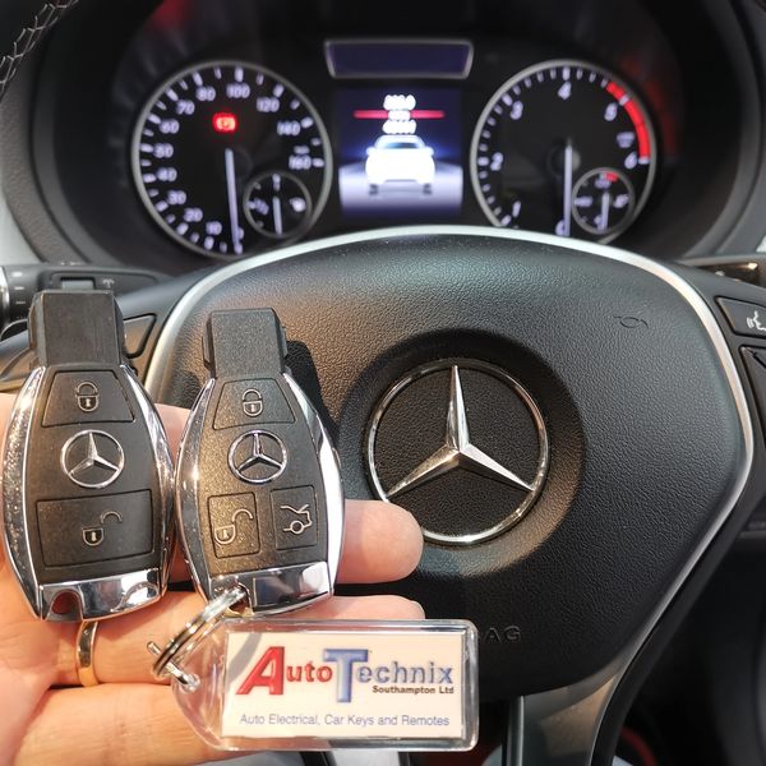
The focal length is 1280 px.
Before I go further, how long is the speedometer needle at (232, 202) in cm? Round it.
6

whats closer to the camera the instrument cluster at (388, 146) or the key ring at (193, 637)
key ring

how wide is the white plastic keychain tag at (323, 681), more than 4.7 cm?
nope

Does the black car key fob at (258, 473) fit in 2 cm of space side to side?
nope

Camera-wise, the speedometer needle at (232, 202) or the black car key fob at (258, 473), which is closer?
black car key fob

